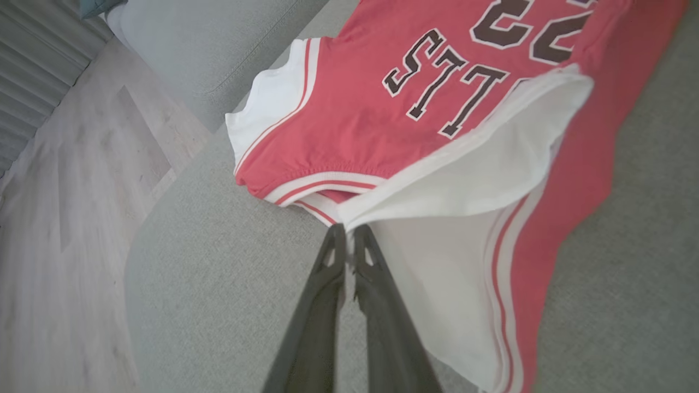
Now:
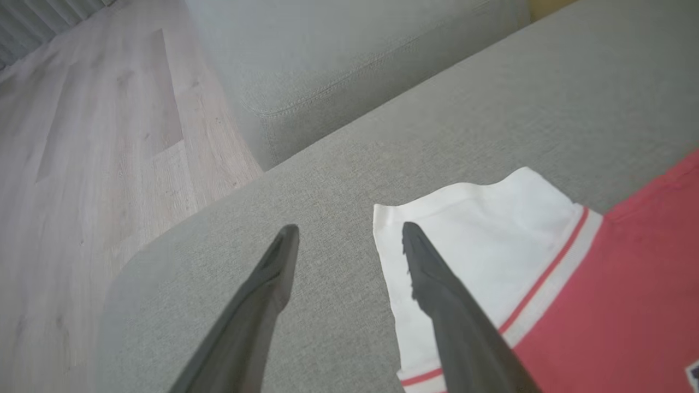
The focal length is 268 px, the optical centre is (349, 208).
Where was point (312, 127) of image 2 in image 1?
hidden
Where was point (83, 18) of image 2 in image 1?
[55, 105]
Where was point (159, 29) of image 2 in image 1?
[123, 87]
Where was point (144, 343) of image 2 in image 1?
[152, 267]
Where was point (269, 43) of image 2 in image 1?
[197, 37]
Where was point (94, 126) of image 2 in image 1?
[95, 187]
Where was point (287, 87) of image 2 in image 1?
[219, 62]
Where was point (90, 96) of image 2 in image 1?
[84, 165]
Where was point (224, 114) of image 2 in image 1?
[198, 133]
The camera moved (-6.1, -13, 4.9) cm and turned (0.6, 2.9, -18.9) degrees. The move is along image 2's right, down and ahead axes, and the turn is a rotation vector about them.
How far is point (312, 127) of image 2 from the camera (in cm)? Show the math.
In image 1: hidden, so can't triangulate
Depth: about 41.9 cm
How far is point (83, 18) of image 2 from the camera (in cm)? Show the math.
In image 1: (55, 105)
Lens distortion: too large to triangulate
Depth: about 229.1 cm
